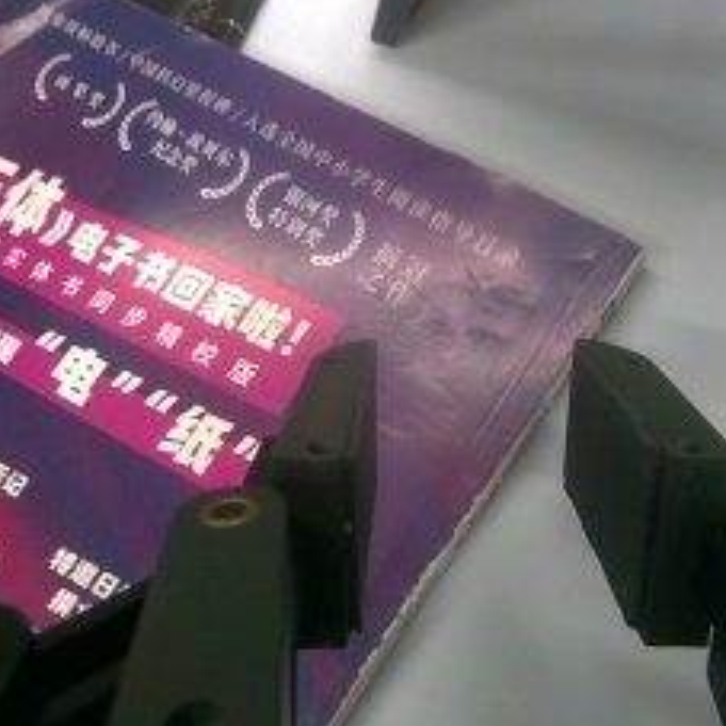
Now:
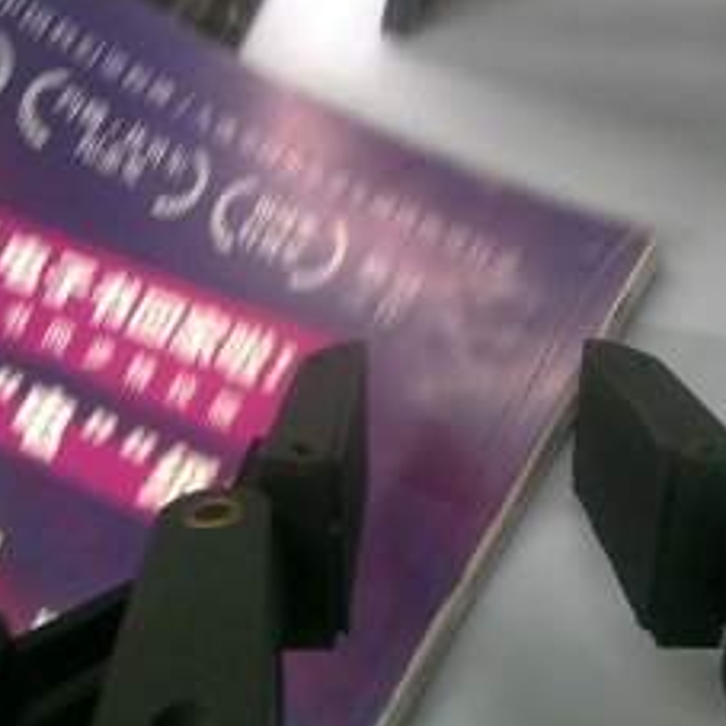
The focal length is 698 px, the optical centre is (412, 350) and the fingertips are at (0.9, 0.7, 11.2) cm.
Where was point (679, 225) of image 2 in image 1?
[658, 232]
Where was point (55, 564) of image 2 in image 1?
[76, 500]
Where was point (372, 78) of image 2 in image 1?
[366, 82]
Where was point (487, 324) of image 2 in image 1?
[488, 311]
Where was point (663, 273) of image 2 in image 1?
[646, 274]
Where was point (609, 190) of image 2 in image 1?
[599, 193]
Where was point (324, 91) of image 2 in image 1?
[338, 96]
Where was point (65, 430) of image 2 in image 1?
[98, 379]
